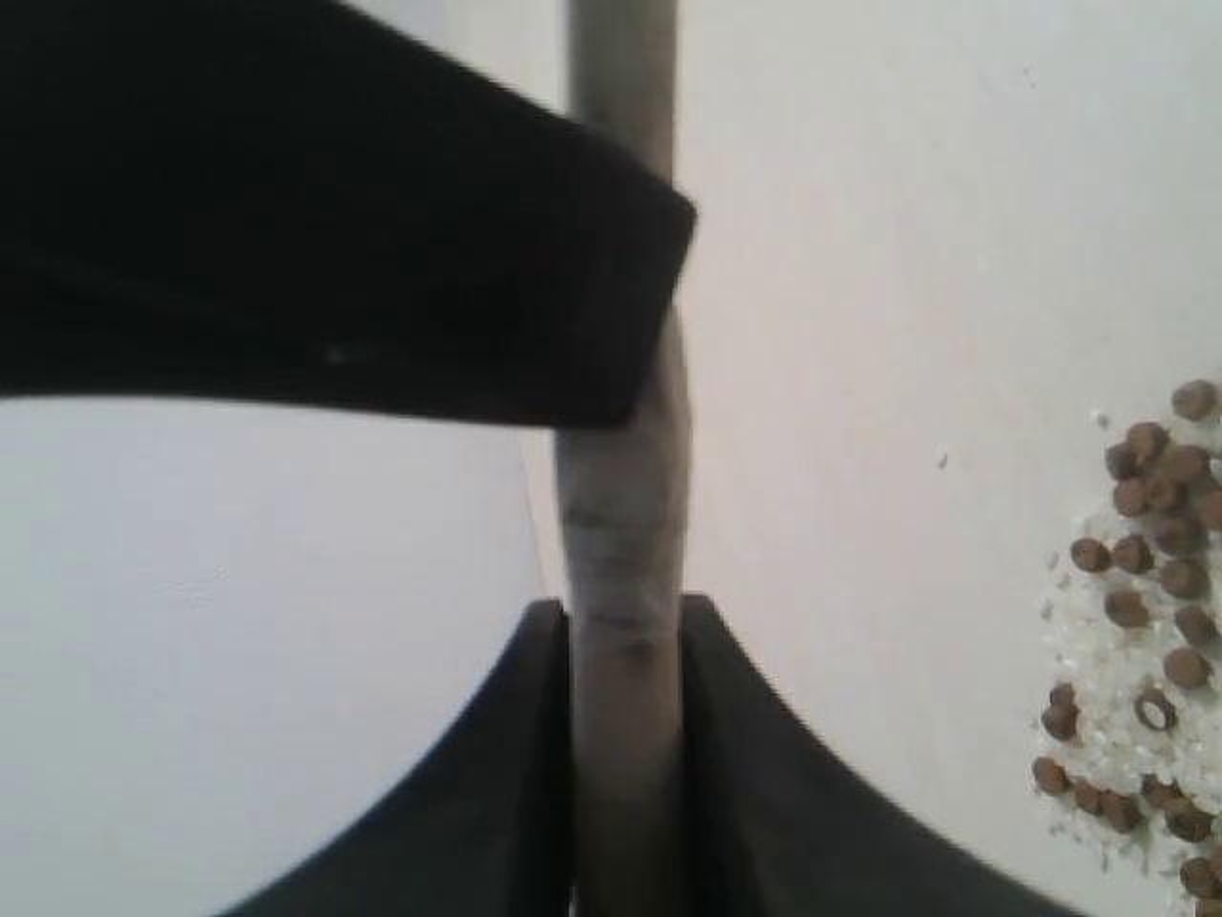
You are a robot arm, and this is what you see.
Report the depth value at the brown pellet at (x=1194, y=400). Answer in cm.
17.8 cm
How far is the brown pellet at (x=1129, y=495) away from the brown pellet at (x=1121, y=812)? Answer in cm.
6.3 cm
